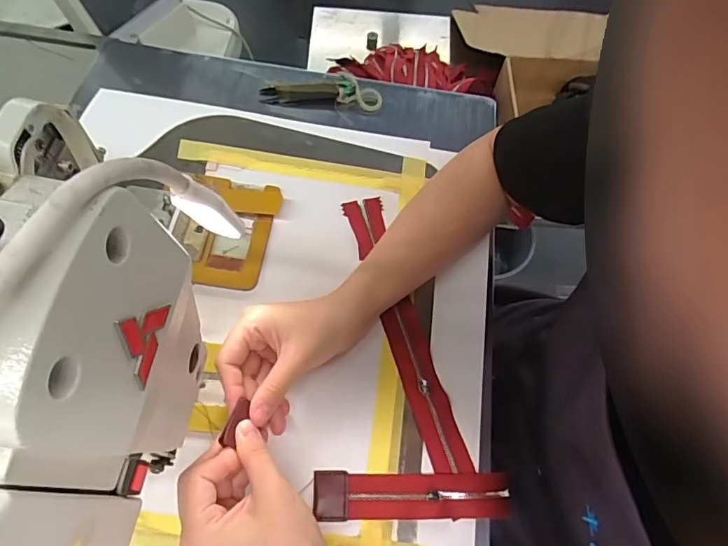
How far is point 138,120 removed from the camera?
544mm

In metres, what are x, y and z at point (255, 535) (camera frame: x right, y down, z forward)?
(-0.064, 0.155, 0.285)

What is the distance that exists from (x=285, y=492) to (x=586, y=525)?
0.190 metres

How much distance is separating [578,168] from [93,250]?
378 mm

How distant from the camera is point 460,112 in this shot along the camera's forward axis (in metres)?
0.551

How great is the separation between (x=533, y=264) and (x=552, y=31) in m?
0.562

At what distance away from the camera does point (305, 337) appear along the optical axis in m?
0.355

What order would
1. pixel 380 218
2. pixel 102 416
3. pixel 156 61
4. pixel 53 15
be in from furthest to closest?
1. pixel 53 15
2. pixel 156 61
3. pixel 380 218
4. pixel 102 416

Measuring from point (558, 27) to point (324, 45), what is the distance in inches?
22.36

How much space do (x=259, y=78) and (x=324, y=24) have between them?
0.565 meters

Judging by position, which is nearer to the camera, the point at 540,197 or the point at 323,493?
the point at 323,493

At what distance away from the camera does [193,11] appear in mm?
752

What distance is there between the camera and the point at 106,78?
0.528 m

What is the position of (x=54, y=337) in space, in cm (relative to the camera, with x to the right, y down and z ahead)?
(-10.0, 2.1, 15.6)

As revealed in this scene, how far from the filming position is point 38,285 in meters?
0.153

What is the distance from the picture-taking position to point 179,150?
49.8 centimetres

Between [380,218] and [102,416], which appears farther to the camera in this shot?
[380,218]

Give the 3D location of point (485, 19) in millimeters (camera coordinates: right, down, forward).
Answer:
(271, -566, 1082)

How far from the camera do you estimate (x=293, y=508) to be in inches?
11.76

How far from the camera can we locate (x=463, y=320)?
444 millimetres

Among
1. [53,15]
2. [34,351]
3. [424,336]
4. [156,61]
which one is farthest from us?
[53,15]

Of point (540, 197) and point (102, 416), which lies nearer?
point (102, 416)

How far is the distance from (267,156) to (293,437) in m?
0.282
